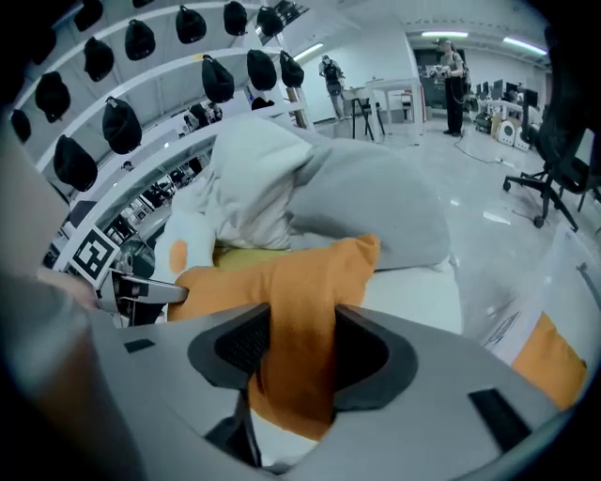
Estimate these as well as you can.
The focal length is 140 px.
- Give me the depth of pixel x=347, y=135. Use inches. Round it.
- Looks like 88 inches.
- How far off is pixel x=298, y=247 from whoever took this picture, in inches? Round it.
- Its depth is about 11 inches.
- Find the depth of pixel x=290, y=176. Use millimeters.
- Depth: 230 millimeters.
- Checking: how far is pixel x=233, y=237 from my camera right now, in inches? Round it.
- That's 15 inches.
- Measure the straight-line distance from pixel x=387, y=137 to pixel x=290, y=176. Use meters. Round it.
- That's roughly 2.43 meters.
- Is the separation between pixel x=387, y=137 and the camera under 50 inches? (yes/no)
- no
